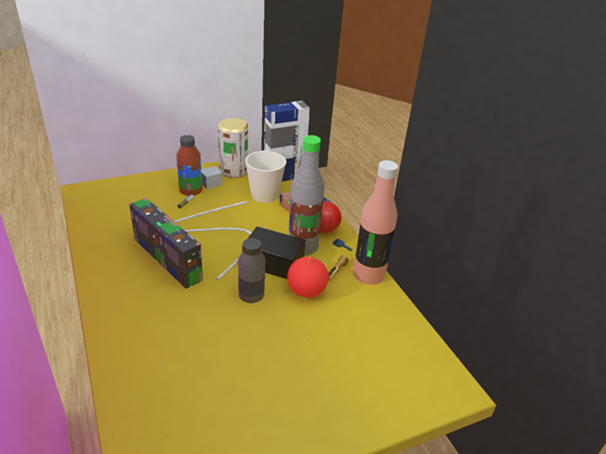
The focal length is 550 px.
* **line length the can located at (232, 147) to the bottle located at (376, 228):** 0.434m
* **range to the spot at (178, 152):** 1.135m
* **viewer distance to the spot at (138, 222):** 0.998m
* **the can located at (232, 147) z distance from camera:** 1.197m
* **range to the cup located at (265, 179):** 1.132m
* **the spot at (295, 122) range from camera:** 1.172m
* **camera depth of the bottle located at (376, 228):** 0.913m
